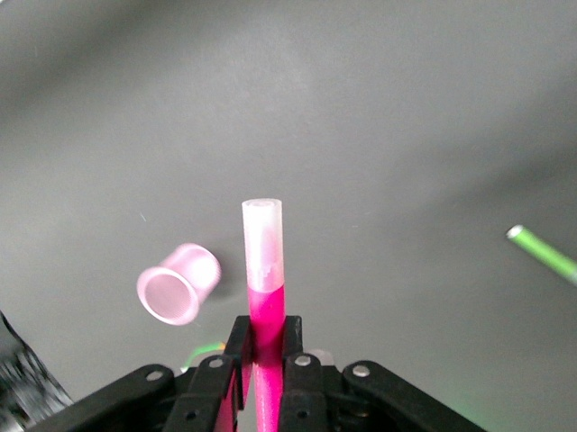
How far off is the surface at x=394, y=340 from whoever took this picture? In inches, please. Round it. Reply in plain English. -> The depth is 22 inches.
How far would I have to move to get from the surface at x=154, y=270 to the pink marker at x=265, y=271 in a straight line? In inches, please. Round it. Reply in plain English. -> About 16 inches apart.
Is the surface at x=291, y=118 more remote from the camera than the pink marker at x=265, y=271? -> Yes
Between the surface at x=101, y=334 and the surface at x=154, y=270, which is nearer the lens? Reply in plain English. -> Looks like the surface at x=154, y=270.
